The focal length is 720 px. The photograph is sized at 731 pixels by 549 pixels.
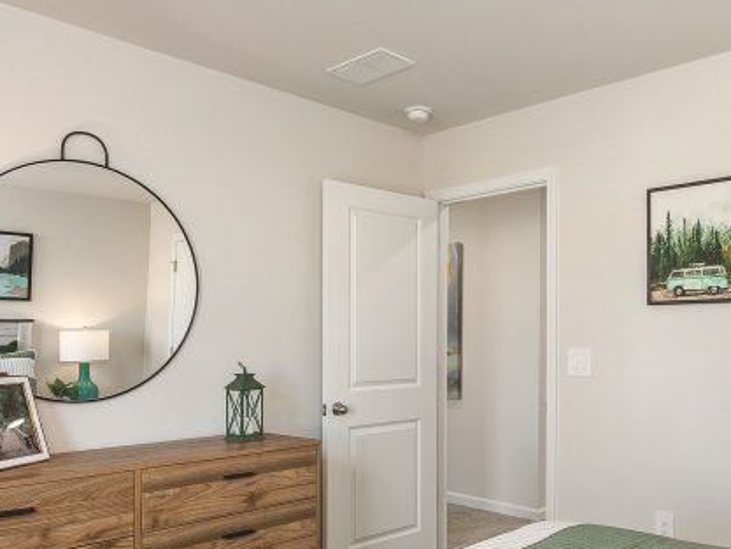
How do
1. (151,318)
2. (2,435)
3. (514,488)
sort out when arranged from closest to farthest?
(2,435) → (151,318) → (514,488)

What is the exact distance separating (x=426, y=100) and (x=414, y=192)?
67 centimetres

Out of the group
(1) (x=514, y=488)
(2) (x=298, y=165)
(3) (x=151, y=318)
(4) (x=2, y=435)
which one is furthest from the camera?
(1) (x=514, y=488)

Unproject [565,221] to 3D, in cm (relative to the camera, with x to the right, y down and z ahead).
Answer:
(95, -25, 335)

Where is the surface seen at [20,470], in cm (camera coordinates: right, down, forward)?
(-107, 63, 246)

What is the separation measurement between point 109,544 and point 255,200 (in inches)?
63.5

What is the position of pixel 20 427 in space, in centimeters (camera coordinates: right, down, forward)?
(-113, 52, 261)

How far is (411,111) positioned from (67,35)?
4.85 ft

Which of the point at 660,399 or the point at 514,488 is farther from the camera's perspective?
the point at 514,488

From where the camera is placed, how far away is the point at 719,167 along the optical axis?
2791mm

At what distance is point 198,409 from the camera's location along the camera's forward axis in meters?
3.18

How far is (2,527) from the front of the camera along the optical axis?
2.24 meters

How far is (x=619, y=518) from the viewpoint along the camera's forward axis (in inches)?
118

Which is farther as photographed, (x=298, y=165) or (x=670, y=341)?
(x=298, y=165)

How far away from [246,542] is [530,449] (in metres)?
2.62

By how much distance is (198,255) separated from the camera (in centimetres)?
325

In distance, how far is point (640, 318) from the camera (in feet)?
9.88

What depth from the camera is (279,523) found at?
9.24ft

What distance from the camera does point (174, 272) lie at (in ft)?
10.4

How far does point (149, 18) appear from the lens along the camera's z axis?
114 inches

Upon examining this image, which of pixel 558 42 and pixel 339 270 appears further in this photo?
pixel 339 270

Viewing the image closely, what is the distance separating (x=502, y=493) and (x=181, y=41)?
3.49 meters

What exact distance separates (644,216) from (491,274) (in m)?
2.11
